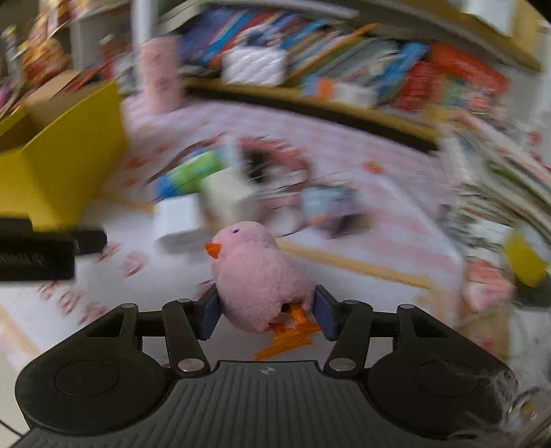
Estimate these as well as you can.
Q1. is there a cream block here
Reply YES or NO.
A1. YES

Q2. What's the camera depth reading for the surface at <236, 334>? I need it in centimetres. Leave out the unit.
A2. 18.7

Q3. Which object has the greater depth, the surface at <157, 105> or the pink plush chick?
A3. surface at <157, 105>

